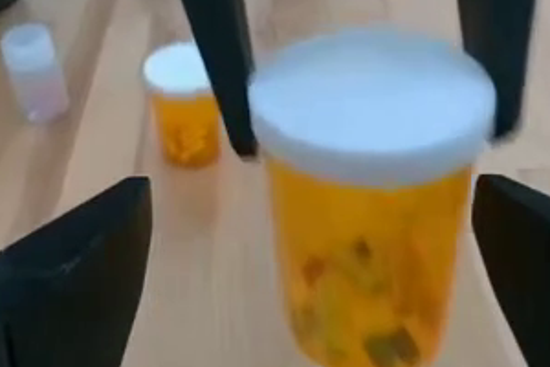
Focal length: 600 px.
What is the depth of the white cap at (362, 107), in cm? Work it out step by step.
Actual size ≈ 4.2 cm
Opposite edges: (252, 107), (494, 107)
Apparent size = 494 − 252 = 242 px
Distance = focal length × actual size / apparent size = 600 × 4.2 / 242 = 10.4 cm
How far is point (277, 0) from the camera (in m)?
0.524
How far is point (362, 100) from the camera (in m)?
0.105
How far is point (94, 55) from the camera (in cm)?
46.4
